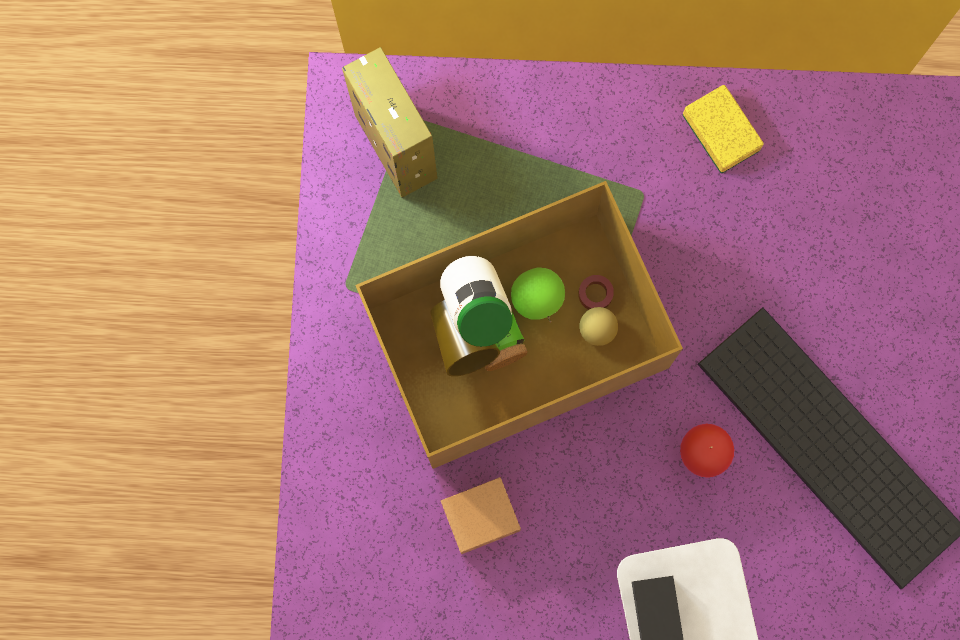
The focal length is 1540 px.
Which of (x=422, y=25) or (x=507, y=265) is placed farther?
(x=422, y=25)

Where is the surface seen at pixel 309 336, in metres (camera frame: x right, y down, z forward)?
(-0.254, 0.025, 2.303)

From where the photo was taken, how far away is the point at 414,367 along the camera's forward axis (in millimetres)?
2287

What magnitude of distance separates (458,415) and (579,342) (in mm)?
210

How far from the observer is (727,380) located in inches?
89.43

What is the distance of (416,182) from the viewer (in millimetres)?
2304

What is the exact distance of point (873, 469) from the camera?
88.27 inches

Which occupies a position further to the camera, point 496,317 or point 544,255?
point 544,255

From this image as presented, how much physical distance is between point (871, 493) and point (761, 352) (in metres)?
0.257

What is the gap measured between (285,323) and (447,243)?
995 millimetres

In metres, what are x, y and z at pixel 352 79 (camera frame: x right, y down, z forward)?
(-0.178, -0.335, 2.151)

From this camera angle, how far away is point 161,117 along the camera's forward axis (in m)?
3.333

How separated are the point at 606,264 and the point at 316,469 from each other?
0.528m

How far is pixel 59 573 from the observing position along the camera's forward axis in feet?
10.337

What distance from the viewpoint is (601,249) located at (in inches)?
91.30

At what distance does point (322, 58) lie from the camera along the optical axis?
2385 millimetres

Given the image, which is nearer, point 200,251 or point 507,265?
point 507,265
